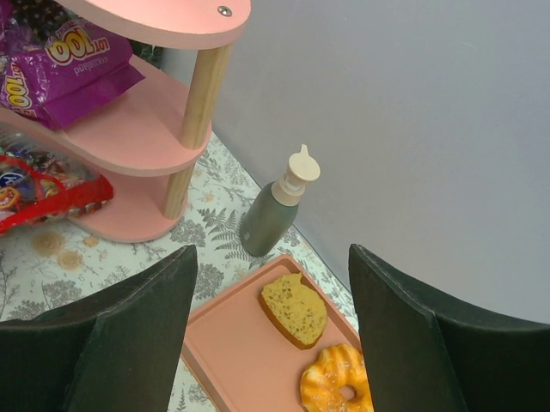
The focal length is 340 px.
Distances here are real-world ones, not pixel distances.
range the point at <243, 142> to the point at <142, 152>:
32.8 centimeters
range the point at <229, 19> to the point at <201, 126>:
12.7 centimeters
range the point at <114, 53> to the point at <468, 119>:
42.3 centimeters
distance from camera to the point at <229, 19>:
29.3 centimeters
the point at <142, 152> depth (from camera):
38.7 centimeters
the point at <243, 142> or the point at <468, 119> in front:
the point at <468, 119>
